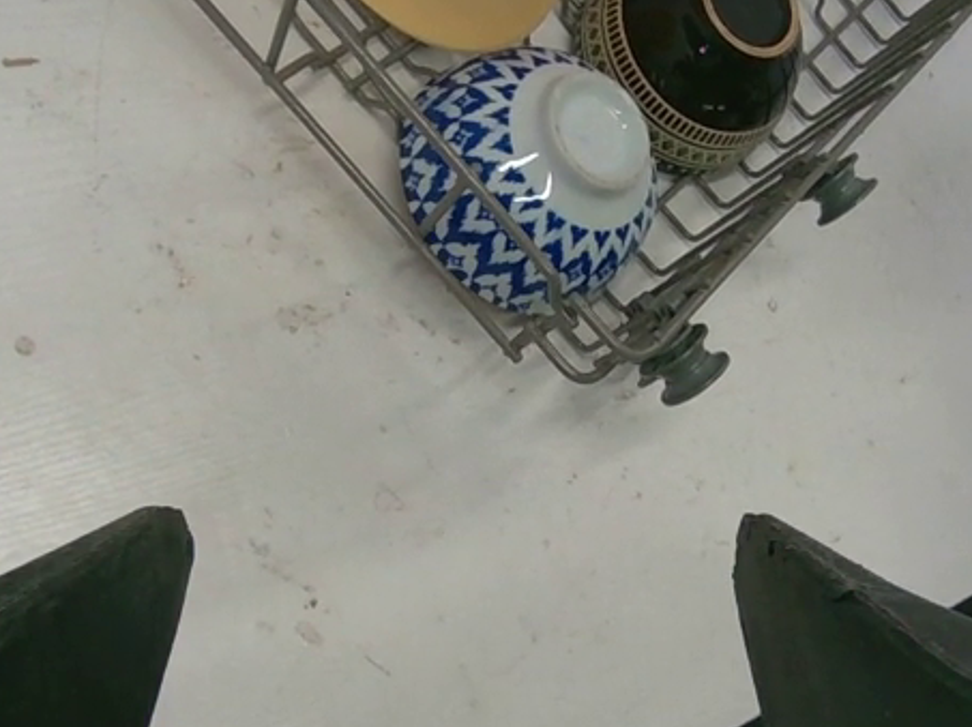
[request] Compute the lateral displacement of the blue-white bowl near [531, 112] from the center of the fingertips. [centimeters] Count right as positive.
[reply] +1.8
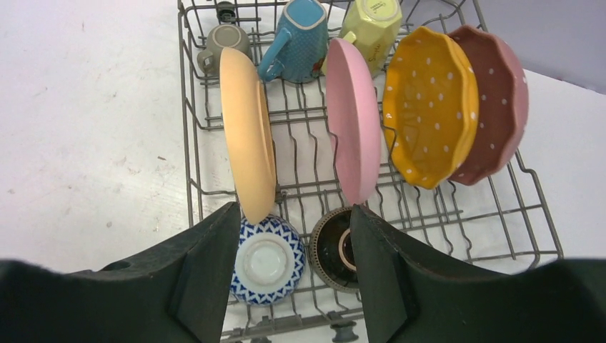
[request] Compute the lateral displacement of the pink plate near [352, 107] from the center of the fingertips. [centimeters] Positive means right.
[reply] +5.2
